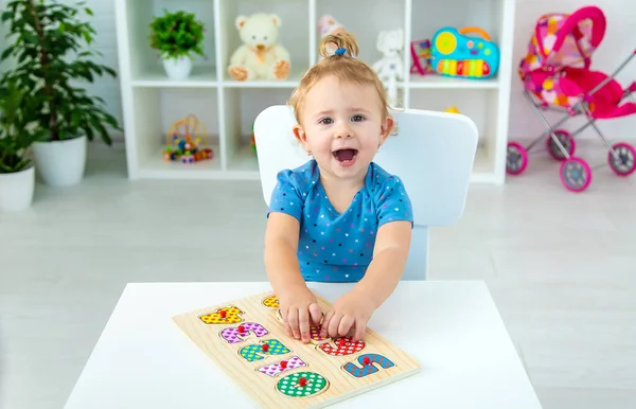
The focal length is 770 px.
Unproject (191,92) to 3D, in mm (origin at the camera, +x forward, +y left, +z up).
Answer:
(3738, 613, 541)

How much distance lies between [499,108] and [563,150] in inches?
12.2

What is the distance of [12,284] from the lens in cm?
230

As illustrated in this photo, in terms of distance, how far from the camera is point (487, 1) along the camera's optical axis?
11.4 feet

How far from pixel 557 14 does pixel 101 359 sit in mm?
2796

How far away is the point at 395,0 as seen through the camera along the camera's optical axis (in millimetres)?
3531

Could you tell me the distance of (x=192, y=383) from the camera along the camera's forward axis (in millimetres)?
775

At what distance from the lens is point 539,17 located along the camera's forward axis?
137 inches

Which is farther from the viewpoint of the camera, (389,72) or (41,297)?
(389,72)

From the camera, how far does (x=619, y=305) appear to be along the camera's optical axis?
7.02ft

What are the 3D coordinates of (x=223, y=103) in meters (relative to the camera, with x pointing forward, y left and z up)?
(3.25, 0.40, 0.43)

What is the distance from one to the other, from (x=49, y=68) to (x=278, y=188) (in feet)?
7.24

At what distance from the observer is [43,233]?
270 cm

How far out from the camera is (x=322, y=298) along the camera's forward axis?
0.98 meters

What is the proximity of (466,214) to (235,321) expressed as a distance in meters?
2.07

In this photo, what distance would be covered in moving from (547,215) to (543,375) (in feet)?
3.73

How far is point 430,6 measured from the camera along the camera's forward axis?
3.51 metres

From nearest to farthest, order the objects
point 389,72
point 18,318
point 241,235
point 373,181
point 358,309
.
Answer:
point 358,309, point 373,181, point 18,318, point 241,235, point 389,72

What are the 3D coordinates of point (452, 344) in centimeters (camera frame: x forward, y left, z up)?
(85, -15, -15)

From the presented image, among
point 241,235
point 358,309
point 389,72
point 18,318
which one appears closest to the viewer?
point 358,309

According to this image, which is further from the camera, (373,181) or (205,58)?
(205,58)

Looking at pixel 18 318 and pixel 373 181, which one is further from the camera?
pixel 18 318

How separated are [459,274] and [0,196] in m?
1.71
